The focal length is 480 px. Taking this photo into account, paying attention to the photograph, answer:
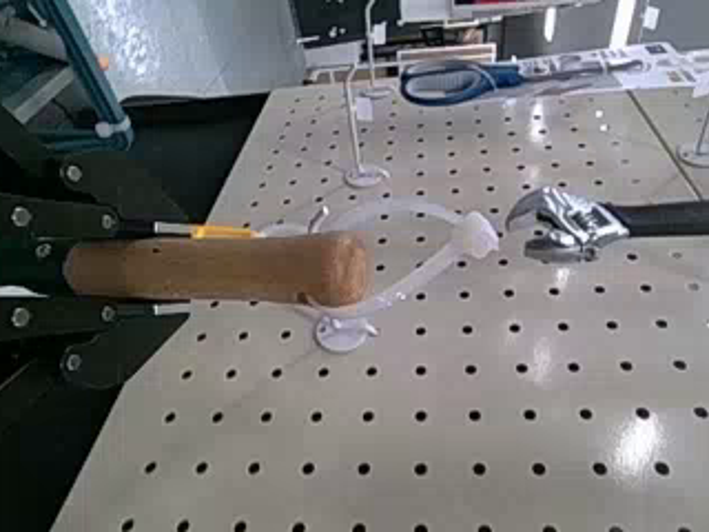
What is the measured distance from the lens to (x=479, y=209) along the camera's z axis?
0.375 meters

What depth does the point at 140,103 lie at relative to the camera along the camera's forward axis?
66.1 cm

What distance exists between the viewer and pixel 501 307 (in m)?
0.302

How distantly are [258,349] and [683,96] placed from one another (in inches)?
18.50

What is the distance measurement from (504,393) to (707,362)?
11.5 centimetres

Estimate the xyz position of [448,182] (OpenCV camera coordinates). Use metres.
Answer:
(0.081, -0.071, 0.407)

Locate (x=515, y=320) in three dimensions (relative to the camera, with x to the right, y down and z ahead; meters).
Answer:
(0.100, 0.034, 0.293)

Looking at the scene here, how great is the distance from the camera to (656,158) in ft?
1.278

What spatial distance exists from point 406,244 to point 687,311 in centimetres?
18.8

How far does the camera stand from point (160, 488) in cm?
25.2

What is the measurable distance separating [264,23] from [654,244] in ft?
12.052

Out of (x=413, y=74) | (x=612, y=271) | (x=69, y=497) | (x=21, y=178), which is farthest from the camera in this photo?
(x=413, y=74)

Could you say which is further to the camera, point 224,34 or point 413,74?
point 224,34

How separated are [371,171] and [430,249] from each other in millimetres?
115

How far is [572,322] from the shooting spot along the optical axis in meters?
0.285

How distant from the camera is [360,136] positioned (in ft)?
1.593

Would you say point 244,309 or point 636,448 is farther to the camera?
point 244,309

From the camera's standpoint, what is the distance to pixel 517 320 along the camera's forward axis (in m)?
0.293

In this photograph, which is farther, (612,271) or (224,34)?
(224,34)

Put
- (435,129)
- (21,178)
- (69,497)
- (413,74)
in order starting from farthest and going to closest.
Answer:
(435,129), (413,74), (69,497), (21,178)

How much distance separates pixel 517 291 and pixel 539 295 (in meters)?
0.014

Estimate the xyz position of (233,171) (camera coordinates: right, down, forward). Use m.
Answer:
(-0.116, -0.091, 0.472)

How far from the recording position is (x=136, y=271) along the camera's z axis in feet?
0.390
